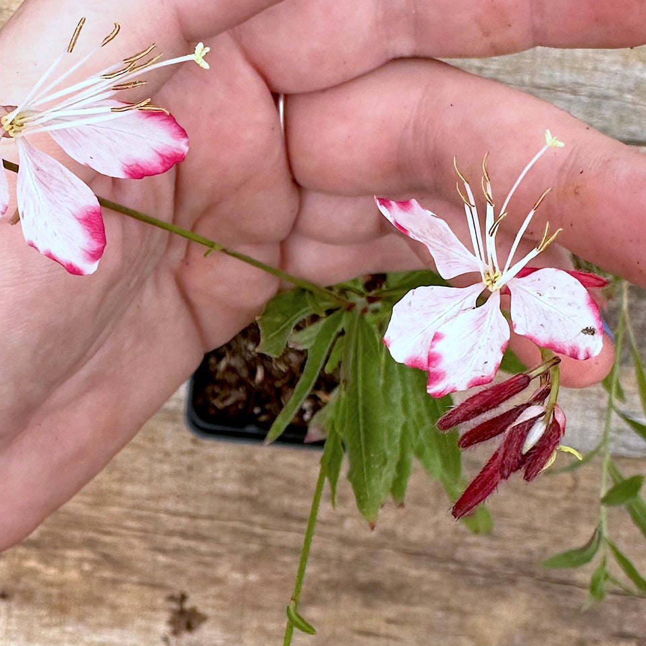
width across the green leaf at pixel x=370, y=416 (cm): 1.2
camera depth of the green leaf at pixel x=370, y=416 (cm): 35.3
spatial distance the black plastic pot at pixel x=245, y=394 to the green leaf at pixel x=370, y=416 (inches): 3.1
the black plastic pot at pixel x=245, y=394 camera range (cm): 42.7
